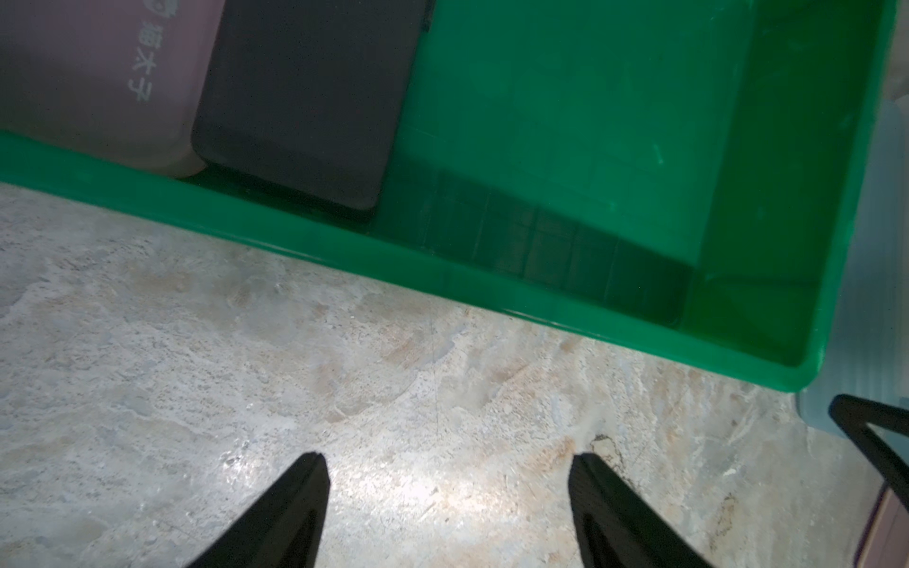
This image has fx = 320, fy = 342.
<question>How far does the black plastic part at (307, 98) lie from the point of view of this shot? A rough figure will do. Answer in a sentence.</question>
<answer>The camera depth at the black plastic part at (307, 98) is 119 mm.</answer>
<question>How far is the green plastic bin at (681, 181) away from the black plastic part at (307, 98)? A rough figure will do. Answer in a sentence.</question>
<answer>The vector from the green plastic bin at (681, 181) to the black plastic part at (307, 98) has a length of 208 mm.</answer>
